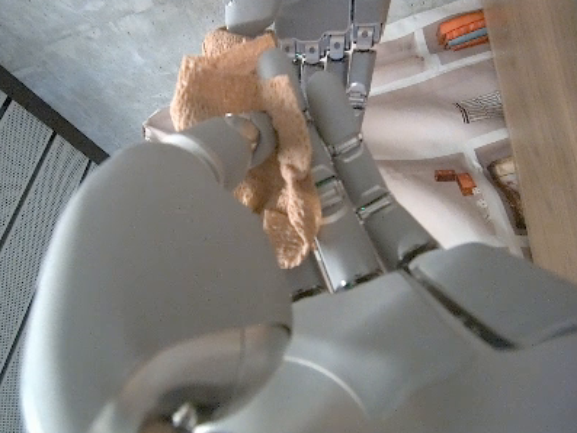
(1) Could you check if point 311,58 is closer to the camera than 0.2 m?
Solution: Nope.
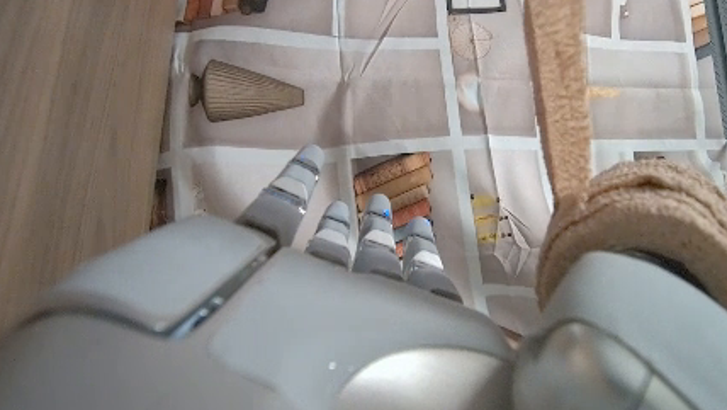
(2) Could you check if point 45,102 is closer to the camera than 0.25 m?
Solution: Nope.
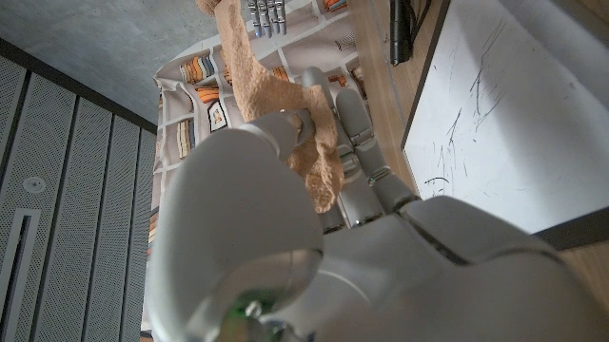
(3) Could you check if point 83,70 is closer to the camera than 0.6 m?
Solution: Nope.
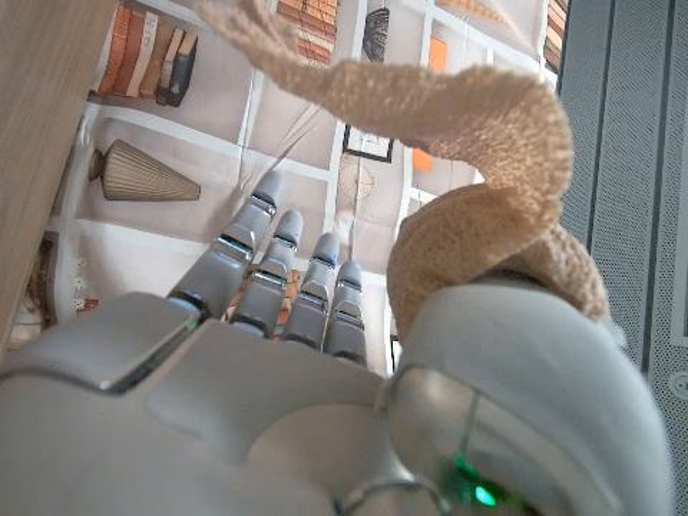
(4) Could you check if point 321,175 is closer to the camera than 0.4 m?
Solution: Nope.
